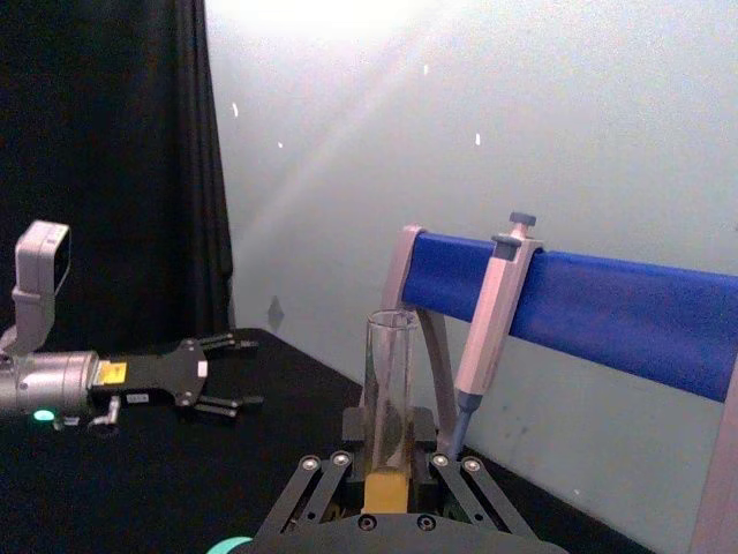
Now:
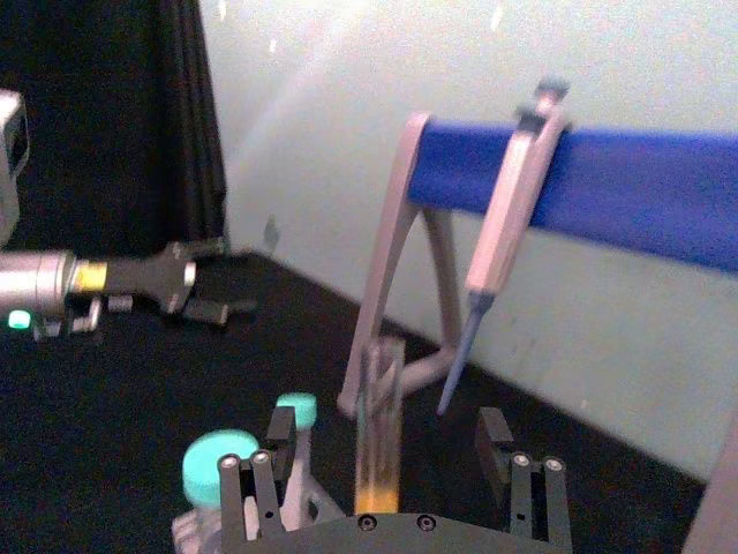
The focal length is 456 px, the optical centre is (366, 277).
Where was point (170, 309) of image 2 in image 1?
[184, 402]
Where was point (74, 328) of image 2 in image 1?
[94, 422]
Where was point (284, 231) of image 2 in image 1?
[288, 312]
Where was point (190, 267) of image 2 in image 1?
[203, 363]
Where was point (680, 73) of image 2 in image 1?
[636, 197]
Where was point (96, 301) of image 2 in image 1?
[115, 397]
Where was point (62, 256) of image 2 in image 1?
[88, 357]
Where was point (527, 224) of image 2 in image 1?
[508, 332]
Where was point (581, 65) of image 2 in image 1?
[553, 183]
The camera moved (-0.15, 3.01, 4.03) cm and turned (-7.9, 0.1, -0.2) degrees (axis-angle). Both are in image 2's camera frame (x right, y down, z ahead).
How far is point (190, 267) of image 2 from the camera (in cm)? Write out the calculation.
Same point in image 1: (203, 363)
Lens distortion: small
With the camera's turn undone = (203, 363) rotated by (7.9, -0.1, 0.2) degrees = (205, 299)
Disparity in y = 299 − 267 = 32 px
Pixels from centre = 299 − 277 = 22 px
Depth = (focal length × move down − pixels from centre × move ahead) / disparity = (456 × 3.01 − 22 × 4.03) / 32 = (1372.56 − 88.66) / 32 = 1283.9 / 32 = 40.1 cm
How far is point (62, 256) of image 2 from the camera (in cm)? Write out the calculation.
Same point in image 1: (88, 357)
Lens distortion: small
With the camera's turn undone = (88, 357) rotated by (7.9, -0.1, 0.2) degrees = (91, 292)
Disparity in y = 292 − 256 = 36 px
Pixels from centre = 292 − 277 = 15 px
Depth = (focal length × move down − pixels from centre × move ahead) / disparity = (456 × 3.01 − 15 × 4.03) / 36 = (1372.56 − 60.45) / 36 = 1312.11 / 36 = 36.4 cm
